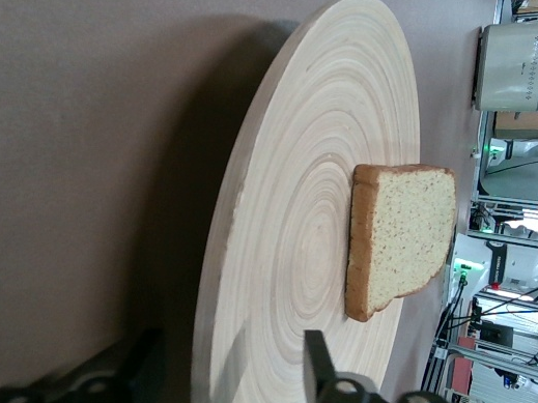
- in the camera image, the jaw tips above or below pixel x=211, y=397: above
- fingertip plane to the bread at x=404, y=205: 0.147 m
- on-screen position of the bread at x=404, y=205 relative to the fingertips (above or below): above
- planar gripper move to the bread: 0.121 m to the right and 0.043 m up
